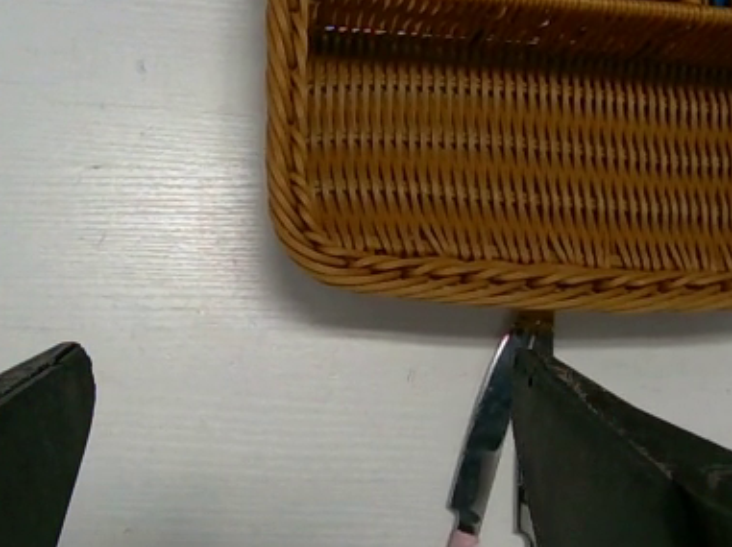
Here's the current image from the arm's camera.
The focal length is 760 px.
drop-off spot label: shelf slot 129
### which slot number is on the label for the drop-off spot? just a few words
shelf slot 129

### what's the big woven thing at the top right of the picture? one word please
basket

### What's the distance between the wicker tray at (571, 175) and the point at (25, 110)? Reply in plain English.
Looks like 26 centimeters.

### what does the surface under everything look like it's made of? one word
wood

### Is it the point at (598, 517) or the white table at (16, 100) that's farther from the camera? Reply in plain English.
The more distant is the white table at (16, 100).

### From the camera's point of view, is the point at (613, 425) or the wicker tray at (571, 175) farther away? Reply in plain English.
The wicker tray at (571, 175) is further away.

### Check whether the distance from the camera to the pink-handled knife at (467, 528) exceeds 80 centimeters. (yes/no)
no

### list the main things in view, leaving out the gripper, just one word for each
basket, knife, table

